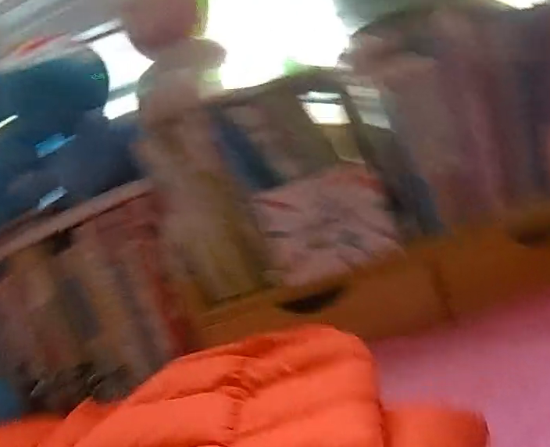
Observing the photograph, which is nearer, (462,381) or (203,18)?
(462,381)

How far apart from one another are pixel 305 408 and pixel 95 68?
0.485m

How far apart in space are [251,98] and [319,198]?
0.149 metres

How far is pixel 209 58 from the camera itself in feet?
2.056

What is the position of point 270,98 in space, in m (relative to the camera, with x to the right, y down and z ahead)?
(-0.004, -0.136, 0.622)

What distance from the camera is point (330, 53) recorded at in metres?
0.629

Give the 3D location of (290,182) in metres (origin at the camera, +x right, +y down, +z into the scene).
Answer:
(0.014, -0.040, 0.561)

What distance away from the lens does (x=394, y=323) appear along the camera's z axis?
54.3 centimetres

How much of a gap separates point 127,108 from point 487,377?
0.466m

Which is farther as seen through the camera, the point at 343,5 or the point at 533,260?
the point at 343,5

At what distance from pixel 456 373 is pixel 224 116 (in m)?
0.360

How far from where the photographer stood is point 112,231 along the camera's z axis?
0.607m

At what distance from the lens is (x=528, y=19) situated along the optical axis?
55.2 cm

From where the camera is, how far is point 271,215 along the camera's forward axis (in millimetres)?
554

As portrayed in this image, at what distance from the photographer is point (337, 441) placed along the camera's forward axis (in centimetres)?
21.3

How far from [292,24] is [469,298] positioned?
0.391 m

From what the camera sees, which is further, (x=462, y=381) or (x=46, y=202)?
(x=46, y=202)

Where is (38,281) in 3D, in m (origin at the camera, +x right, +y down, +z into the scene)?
(-0.264, 0.056, 0.616)

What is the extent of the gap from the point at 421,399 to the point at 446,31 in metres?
0.366

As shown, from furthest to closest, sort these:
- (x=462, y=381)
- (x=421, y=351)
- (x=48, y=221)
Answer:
(x=48, y=221) → (x=421, y=351) → (x=462, y=381)

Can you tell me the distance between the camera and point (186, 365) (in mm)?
356

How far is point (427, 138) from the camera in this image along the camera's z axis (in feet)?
1.832

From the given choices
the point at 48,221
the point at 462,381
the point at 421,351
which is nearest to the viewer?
the point at 462,381
